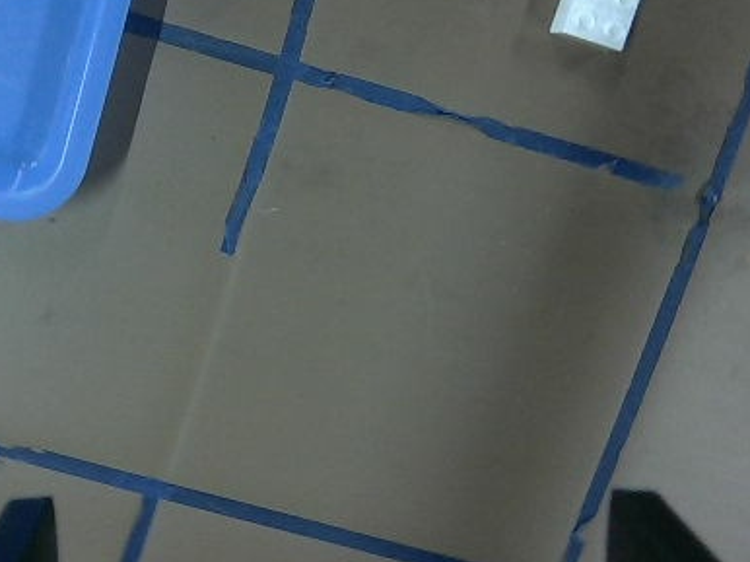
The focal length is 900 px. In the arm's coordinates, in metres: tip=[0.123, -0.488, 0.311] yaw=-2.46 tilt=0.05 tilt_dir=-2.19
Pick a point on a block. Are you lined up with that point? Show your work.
Block: at (599, 4)
Spot straight below the gripper: (257, 240)
Error right in the picture ≈ 0.169 m
Error up in the picture ≈ 0.115 m
Picture right, in the arm's axes = (cos(yaw), sin(yaw)) = (cos(-2.46), sin(-2.46)) = (-0.777, -0.630)
Picture up, in the arm's axes = (-sin(yaw), cos(yaw)) = (0.630, -0.777)
Move = error right × picture right + error up × picture up = 0.169 × (-0.777, -0.630) + 0.115 × (0.630, -0.777) = (-0.059, -0.196) m
New position = tip + move = (0.123, -0.488) + (-0.059, -0.196) = (0.064, -0.684) m
Length of the move = √((-0.059)² + (-0.196)²) = 0.205 m
Lined up (within 0.02 m)? 0.205 ≥ 0.02, so no
